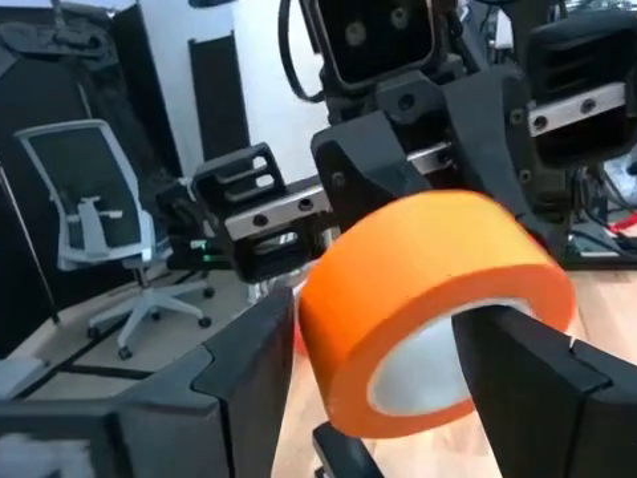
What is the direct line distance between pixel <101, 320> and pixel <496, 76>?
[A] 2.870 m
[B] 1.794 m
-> A
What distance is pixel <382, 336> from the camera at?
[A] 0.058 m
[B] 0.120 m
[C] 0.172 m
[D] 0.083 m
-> D
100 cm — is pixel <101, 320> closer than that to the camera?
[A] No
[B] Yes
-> A
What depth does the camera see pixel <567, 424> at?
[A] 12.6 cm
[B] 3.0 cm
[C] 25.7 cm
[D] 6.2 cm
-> D
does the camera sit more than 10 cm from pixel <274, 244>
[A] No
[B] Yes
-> B
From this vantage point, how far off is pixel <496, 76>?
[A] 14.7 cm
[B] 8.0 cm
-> A
